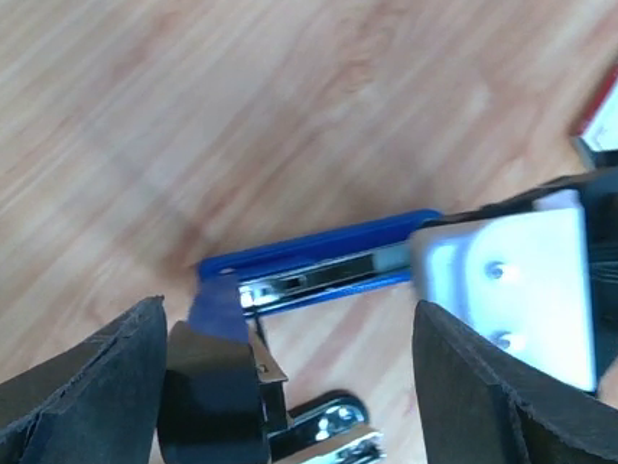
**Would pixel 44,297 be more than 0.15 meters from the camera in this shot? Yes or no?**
yes

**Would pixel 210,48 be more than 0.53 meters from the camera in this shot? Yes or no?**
no

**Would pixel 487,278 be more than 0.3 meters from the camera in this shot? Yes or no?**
no

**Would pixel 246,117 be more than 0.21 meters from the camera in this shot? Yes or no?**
yes

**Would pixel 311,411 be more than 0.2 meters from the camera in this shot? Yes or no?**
yes

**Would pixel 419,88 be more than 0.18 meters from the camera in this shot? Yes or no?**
yes

